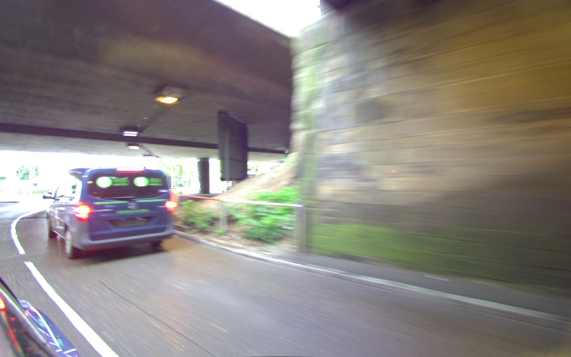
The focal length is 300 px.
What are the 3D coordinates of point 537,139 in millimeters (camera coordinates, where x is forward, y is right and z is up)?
(3518, 3043, 433)

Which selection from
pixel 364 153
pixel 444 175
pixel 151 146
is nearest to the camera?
pixel 444 175

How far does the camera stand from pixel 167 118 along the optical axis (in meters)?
13.8

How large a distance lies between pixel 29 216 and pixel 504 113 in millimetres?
19258

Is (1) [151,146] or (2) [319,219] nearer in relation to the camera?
(2) [319,219]

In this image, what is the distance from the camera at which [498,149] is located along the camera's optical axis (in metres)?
3.77

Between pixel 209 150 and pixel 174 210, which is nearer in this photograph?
pixel 174 210

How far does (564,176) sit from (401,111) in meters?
2.10

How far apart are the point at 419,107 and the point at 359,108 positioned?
3.21 ft

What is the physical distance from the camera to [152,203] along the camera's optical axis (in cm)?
610

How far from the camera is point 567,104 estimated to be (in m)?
3.35

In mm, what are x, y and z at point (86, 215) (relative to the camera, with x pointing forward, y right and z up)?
(5344, -3504, -672)

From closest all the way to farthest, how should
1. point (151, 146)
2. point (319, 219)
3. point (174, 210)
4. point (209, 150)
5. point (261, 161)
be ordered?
point (319, 219) → point (174, 210) → point (151, 146) → point (209, 150) → point (261, 161)

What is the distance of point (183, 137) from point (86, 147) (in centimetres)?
1020

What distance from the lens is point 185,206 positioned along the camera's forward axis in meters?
8.70

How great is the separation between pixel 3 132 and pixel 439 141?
75.4ft

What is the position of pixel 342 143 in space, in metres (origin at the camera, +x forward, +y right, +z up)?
(5.27, 1.09, 0.58)

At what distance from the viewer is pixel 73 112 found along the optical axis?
39.9 feet

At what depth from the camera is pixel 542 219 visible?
349 cm

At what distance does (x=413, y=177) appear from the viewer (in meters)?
4.46

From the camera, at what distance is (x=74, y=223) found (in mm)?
5352

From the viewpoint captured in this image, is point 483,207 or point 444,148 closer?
point 483,207

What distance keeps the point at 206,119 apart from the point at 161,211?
28.1 feet
